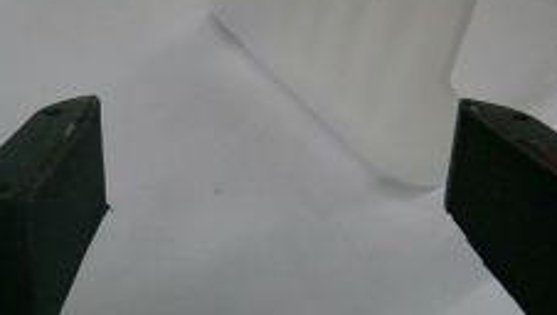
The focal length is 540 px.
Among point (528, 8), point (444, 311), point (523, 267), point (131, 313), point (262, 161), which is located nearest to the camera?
point (523, 267)

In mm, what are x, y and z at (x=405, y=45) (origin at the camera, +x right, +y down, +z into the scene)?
(35, -32, 152)

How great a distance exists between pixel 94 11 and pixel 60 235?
17.3 cm

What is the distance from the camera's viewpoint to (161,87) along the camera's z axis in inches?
8.10

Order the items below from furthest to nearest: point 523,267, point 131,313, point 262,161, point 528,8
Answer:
1. point 528,8
2. point 262,161
3. point 131,313
4. point 523,267

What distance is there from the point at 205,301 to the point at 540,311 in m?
0.10

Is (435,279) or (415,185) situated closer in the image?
(435,279)

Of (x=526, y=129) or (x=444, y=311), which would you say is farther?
(x=444, y=311)

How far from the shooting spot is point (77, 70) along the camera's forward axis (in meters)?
0.20

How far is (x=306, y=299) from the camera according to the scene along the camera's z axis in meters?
0.17

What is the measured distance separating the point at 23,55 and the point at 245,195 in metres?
0.11

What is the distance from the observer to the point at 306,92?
0.21 metres

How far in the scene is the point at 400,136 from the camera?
17.8cm

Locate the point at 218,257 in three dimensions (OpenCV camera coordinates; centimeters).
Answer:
(-1.9, 3.0, 16.7)

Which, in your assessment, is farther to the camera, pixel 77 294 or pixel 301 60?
pixel 301 60

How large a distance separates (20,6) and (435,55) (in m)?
0.18

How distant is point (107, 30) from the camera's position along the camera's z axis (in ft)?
0.72

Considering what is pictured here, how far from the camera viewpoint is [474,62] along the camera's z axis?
0.788 ft

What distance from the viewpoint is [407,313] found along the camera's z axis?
0.17 metres

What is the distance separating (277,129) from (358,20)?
0.190 ft

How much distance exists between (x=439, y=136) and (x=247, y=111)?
0.239 ft

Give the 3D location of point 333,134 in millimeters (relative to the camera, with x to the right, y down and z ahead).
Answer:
(21, -9, 208)

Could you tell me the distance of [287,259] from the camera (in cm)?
17.1
